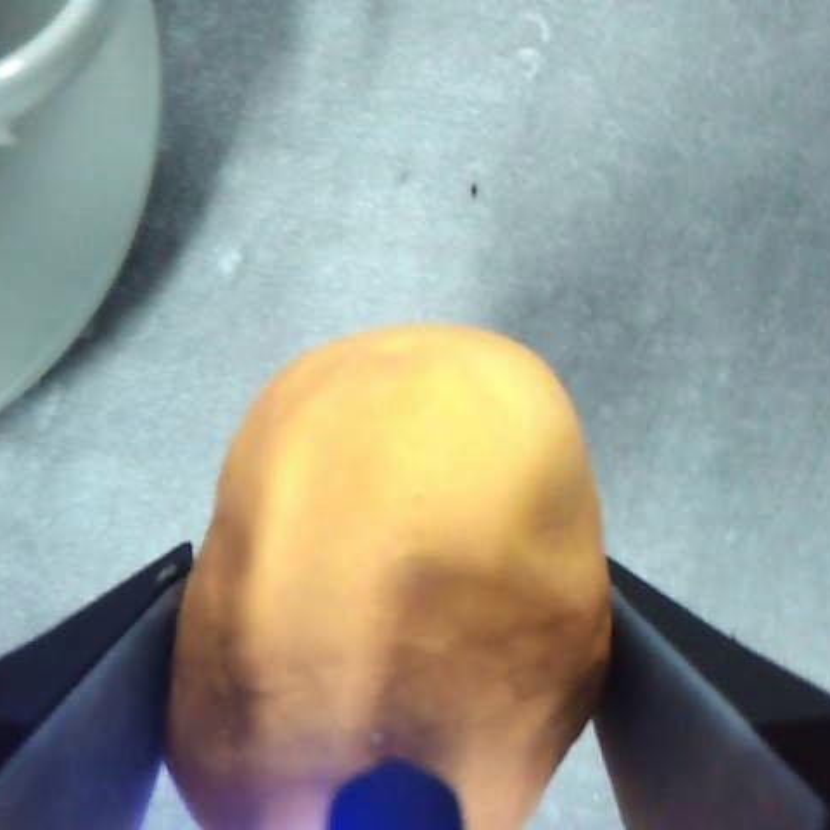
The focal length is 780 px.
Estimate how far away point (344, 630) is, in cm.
8.3
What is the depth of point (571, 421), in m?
0.102
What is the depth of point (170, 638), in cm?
11.2
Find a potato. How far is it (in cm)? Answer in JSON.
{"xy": [396, 554], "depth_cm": 8.4}
